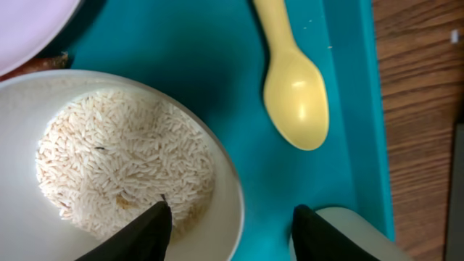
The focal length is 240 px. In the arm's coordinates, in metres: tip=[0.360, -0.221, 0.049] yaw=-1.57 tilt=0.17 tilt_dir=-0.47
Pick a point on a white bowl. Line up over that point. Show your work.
White bowl: at (17, 101)
Spot straight below the gripper: (226, 180)
Error right in the picture ≈ -0.085 m
Error up in the picture ≈ 0.043 m
Picture right, in the arm's axes = (cos(yaw), sin(yaw)) = (cos(-1.57), sin(-1.57)) = (0.001, -1.000)
Picture up, in the arm's axes = (-sin(yaw), cos(yaw)) = (1.000, 0.001)
Move = error right × picture right + error up × picture up = -0.085 × (0.001, -1.000) + 0.043 × (1.000, 0.001) = (0.043, 0.085) m
Goal = tip + move = (0.360, -0.221) + (0.043, 0.085) = (0.403, -0.136) m
Distance to move = √(0.043² + 0.085²) = 0.095 m
Lined up before the move (within 0.02 m)? 0.095 ≥ 0.02, so no
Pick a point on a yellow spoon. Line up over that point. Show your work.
Yellow spoon: at (294, 94)
Spot straight below the gripper: (226, 180)
Error right in the picture ≈ 0.036 m
Error up in the picture ≈ 0.042 m
Picture right, in the arm's axes = (cos(yaw), sin(yaw)) = (cos(-1.57), sin(-1.57)) = (0.001, -1.000)
Picture up, in the arm's axes = (-sin(yaw), cos(yaw)) = (1.000, 0.001)
Move = error right × picture right + error up × picture up = 0.036 × (0.001, -1.000) + 0.042 × (1.000, 0.001) = (0.042, -0.036) m
Goal = tip + move = (0.360, -0.221) + (0.042, -0.036) = (0.402, -0.257) m
Distance to move = √(0.042² + (-0.036)²) = 0.055 m
Lined up before the move (within 0.02 m)? 0.055 ≥ 0.02, so no
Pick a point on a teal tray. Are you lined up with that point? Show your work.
Teal tray: at (181, 43)
Spot straight below the gripper: (226, 180)
Error right in the picture ≈ -0.022 m
Error up in the picture ≈ 0.066 m
Picture right, in the arm's axes = (cos(yaw), sin(yaw)) = (cos(-1.57), sin(-1.57)) = (0.001, -1.000)
Picture up, in the arm's axes = (-sin(yaw), cos(yaw)) = (1.000, 0.001)
Move = error right × picture right + error up × picture up = -0.022 × (0.001, -1.000) + 0.066 × (1.000, 0.001) = (0.066, 0.022) m
Goal = tip + move = (0.360, -0.221) + (0.066, 0.022) = (0.426, -0.199) m
Distance to move = √(0.066² + 0.022²) = 0.070 m
Lined up (within 0.02 m)? 0.070 ≥ 0.02, so no
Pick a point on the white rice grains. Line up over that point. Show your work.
White rice grains: at (124, 167)
Spot straight below the gripper: (226, 180)
Error right in the picture ≈ -0.054 m
Error up in the picture ≈ 0.005 m
Picture right, in the arm's axes = (cos(yaw), sin(yaw)) = (cos(-1.57), sin(-1.57)) = (0.001, -1.000)
Picture up, in the arm's axes = (-sin(yaw), cos(yaw)) = (1.000, 0.001)
Move = error right × picture right + error up × picture up = -0.054 × (0.001, -1.000) + 0.005 × (1.000, 0.001) = (0.005, 0.054) m
Goal = tip + move = (0.360, -0.221) + (0.005, 0.054) = (0.365, -0.167) m
Distance to move = √(0.005² + 0.054²) = 0.054 m
Lined up before the move (within 0.02 m)? 0.054 ≥ 0.02, so no
